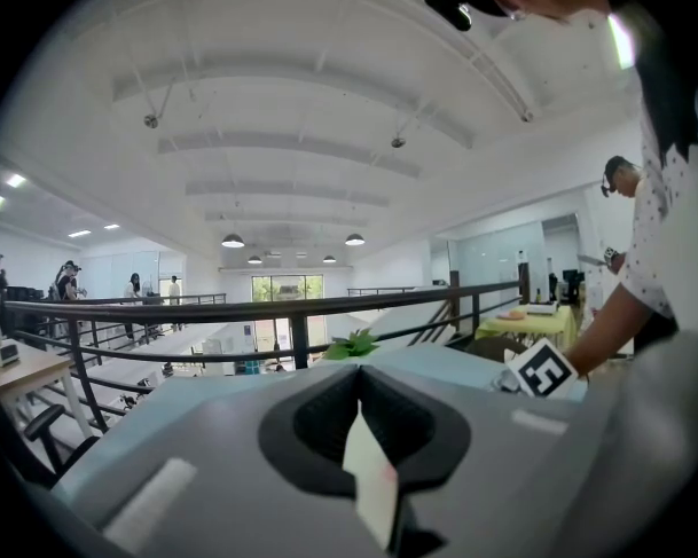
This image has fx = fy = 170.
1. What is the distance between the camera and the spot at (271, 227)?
558.2 cm
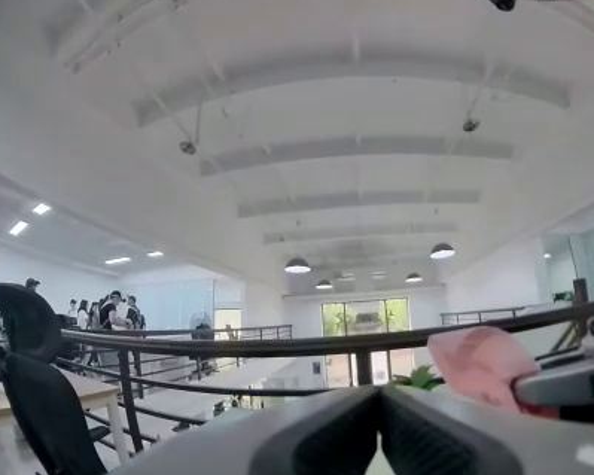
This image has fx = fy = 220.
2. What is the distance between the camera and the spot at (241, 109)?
315.9 cm
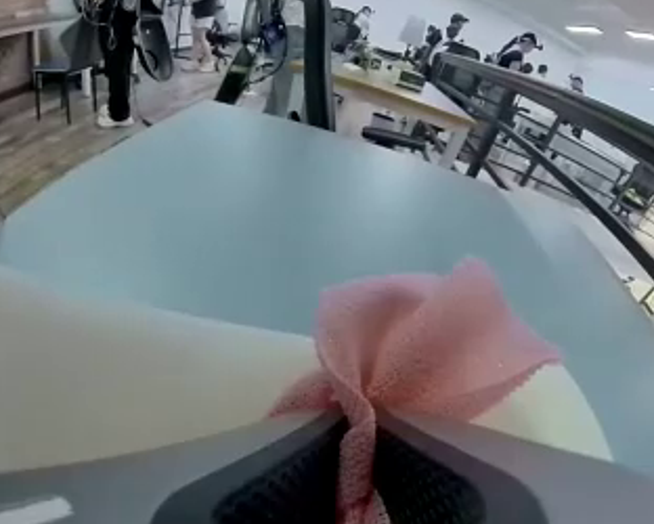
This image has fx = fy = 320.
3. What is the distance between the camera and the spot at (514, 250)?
39.8 cm
